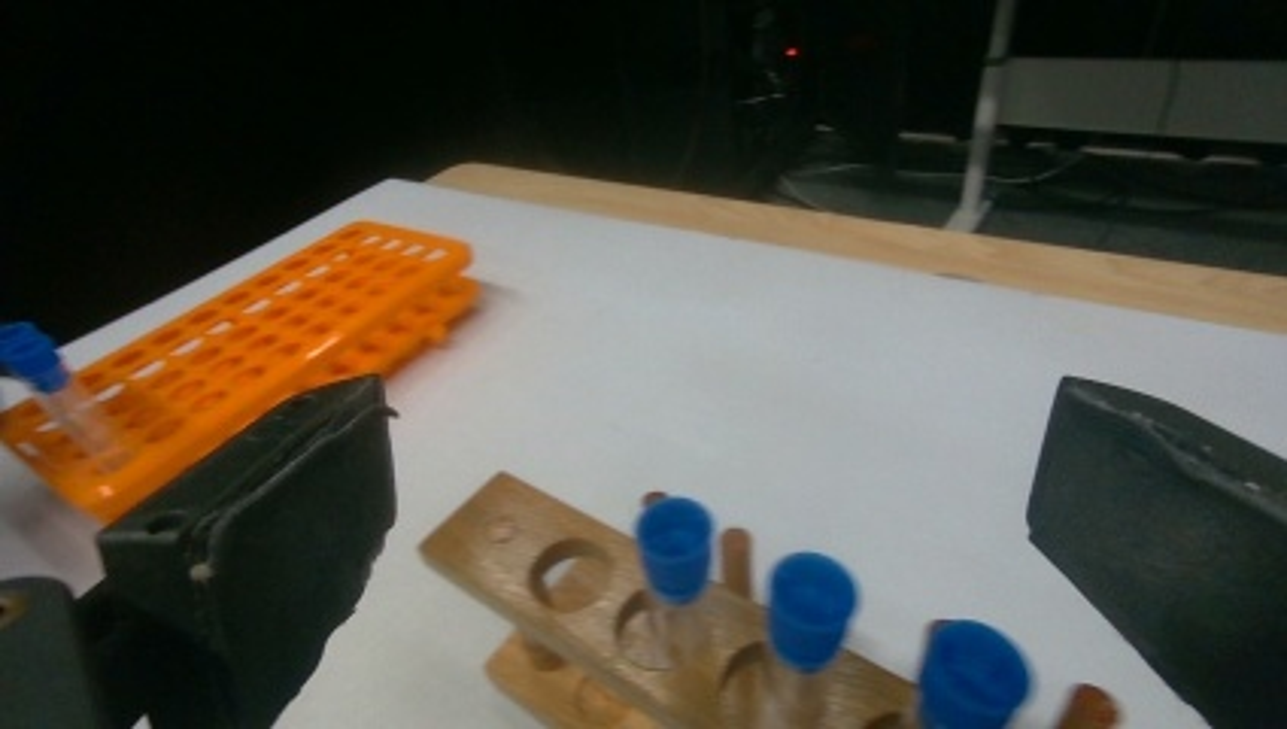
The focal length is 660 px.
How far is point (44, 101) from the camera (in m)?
0.86
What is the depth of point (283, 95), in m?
1.16
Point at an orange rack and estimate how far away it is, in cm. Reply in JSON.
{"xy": [341, 311], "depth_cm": 38.5}
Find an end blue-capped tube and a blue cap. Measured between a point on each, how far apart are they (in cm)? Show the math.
End blue-capped tube: at (975, 681), depth ≈ 10.8 cm
Blue cap: at (811, 587), depth ≈ 12.2 cm
Difference across the image ≈ 2.6 cm
Depth difference = 12.2 − 10.8 = 1.4 cm
Total distance = √(difference across the image² + depth difference²) = √(2.6² + 1.4²) = 3.0 cm
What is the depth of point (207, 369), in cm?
35.2
